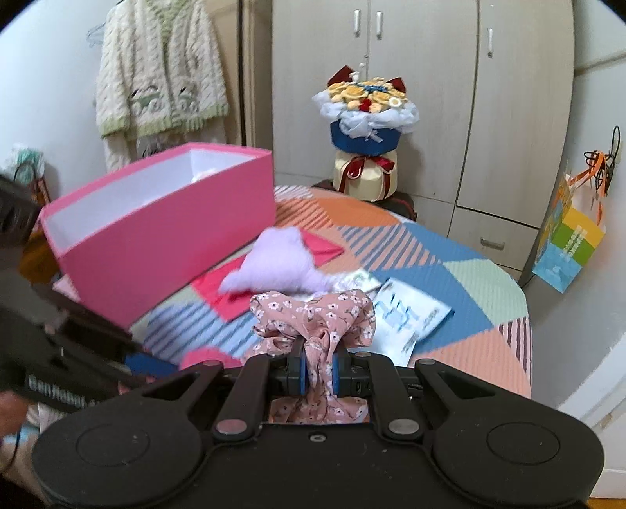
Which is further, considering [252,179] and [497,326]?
[252,179]

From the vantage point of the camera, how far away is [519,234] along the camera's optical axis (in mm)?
858

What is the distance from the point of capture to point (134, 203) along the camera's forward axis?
1.281 feet

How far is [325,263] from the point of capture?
348mm

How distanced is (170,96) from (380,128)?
2.611 ft

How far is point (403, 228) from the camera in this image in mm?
447

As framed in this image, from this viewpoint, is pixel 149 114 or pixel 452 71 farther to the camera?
pixel 149 114

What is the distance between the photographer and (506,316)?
0.289m

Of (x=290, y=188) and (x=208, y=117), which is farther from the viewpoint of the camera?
(x=208, y=117)

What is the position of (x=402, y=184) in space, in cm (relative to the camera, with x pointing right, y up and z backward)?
(29.1, 31.5, -94.5)

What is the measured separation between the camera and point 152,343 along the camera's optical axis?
243mm

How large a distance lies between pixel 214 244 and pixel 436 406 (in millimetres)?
314

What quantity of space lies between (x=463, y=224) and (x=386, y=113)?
20.46 inches

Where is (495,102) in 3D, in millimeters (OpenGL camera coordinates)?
(550, 535, -658)

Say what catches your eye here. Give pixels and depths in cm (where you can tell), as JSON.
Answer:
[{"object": "pink floral scrunchie", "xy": [313, 317], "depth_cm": 13.5}, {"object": "cream knitted cardigan", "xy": [160, 67], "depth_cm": 74.3}, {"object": "flower bouquet", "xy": [366, 118], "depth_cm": 62.0}, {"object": "colourful paper bag", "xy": [571, 243]}]

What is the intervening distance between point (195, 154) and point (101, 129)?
2.165 feet

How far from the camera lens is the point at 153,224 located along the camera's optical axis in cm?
24.7

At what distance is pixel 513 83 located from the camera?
0.594 metres
